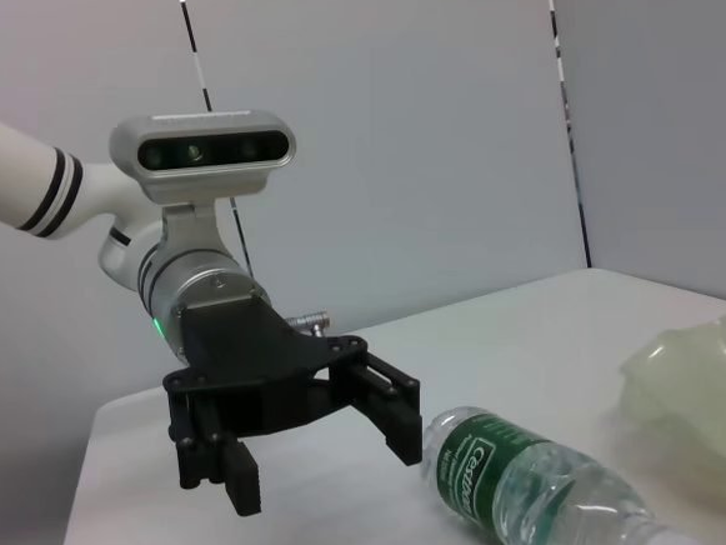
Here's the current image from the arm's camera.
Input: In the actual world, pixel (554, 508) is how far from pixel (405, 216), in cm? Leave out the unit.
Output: 54.6
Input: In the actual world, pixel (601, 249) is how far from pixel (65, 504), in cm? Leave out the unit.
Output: 67.8
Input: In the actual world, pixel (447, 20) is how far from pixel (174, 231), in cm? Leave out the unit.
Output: 52.8
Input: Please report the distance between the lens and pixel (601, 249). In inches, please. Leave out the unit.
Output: 36.0
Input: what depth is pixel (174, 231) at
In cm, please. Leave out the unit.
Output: 41.8
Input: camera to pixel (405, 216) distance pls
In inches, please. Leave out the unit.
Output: 34.4
